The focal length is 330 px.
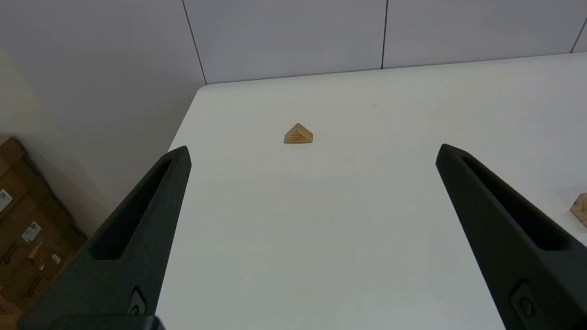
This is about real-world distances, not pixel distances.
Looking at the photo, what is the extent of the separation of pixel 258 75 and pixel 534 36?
1.933 ft

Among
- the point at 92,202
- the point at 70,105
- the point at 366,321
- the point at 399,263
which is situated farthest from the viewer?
the point at 92,202

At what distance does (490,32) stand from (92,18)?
0.82 m

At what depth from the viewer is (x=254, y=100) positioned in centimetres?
66.7

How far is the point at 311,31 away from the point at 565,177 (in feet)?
1.65

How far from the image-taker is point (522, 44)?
692 millimetres

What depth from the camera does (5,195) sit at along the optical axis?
2.951ft

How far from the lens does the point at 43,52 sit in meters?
0.72

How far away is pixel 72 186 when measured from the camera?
1043 millimetres

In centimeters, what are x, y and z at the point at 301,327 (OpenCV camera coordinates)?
(0.8, 15.7, 31.3)

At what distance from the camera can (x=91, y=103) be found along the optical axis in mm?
800

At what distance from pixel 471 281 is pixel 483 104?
375mm

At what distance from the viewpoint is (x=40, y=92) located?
78.6 centimetres

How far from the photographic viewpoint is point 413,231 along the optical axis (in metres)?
0.39

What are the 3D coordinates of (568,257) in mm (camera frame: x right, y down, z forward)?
(60, 20, 71)

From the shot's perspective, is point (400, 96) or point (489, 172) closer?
point (489, 172)

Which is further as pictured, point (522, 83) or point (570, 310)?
point (522, 83)

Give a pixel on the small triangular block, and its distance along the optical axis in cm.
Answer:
(298, 134), 53.9 cm
